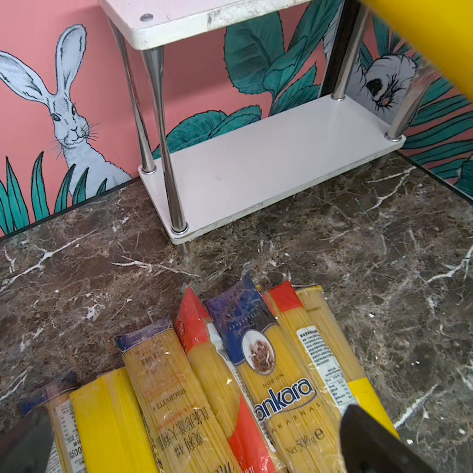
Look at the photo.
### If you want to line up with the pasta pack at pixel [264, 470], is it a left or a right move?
right

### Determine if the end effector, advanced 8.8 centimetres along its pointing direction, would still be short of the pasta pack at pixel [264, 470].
Yes.

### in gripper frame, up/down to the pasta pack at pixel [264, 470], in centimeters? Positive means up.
-25.3

